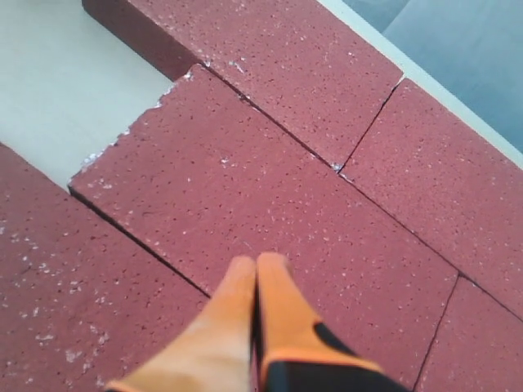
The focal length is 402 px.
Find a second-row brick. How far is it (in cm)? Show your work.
Pixel: (270, 205)
Edge pixels: (131, 125), (426, 346)
Size in pixels = √((426 − 131)² + (346 − 125)²) = 369 px
Actual size ≈ 23.1 cm
Distance from the camera = focal length × actual size / size in pixels = 402 × 23.1 / 369 = 25.2 cm
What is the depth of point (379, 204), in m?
0.282
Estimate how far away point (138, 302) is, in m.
0.215
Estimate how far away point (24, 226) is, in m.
0.211
